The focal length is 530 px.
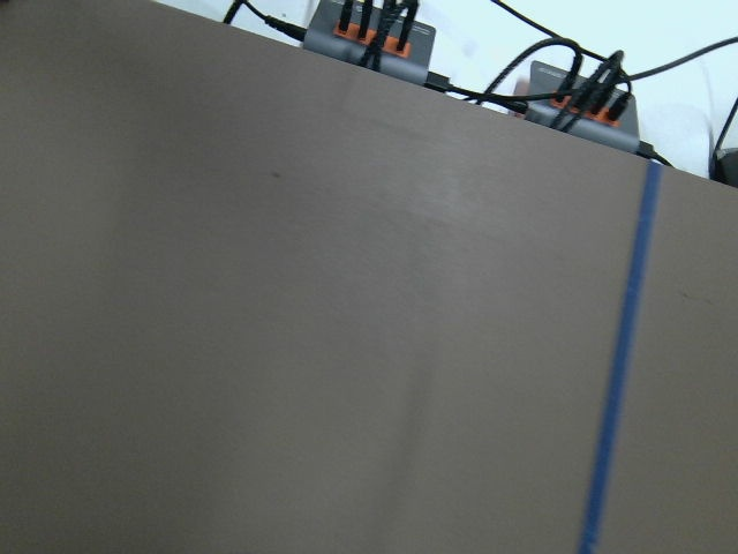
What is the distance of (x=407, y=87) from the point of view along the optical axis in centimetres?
31.3

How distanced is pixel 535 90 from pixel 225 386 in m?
0.315

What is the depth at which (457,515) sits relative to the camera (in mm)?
270

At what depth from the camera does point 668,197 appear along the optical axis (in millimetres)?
329

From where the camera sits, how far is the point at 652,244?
32.1 cm

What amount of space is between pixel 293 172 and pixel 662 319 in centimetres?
22.9

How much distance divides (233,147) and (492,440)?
20.8 cm

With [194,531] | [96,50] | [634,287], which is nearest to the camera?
[194,531]

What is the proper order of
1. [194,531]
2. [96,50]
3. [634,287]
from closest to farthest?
[194,531], [96,50], [634,287]

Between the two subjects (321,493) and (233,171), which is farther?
(233,171)

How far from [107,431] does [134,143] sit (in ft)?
0.473

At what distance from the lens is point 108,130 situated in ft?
0.908

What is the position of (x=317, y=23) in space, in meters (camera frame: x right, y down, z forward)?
(-0.036, -0.173, 0.366)

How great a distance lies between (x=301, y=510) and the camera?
0.847 ft

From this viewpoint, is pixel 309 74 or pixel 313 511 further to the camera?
pixel 309 74

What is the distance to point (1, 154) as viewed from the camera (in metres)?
0.265

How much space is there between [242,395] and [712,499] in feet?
0.867

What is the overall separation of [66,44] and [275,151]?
12.3 cm

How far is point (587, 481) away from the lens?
0.938ft

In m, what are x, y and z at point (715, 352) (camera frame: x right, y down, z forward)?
(0.204, 0.046, 0.314)

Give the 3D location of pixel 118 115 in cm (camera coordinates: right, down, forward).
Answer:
(-13.2, -8.3, 27.9)

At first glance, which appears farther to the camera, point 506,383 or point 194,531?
point 506,383

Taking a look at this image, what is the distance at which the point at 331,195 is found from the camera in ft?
0.957
